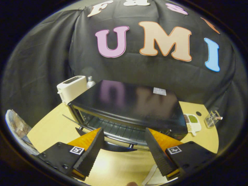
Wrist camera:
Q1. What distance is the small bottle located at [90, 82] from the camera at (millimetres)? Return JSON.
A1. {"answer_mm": 472}

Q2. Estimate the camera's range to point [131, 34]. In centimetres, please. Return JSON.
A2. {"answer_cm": 44.8}

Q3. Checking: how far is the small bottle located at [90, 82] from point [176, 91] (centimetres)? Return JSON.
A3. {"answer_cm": 59.4}

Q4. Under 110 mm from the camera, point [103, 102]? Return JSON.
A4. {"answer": false}

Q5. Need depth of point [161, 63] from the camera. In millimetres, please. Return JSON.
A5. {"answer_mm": 496}

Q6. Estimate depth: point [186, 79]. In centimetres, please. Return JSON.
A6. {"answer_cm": 47.1}

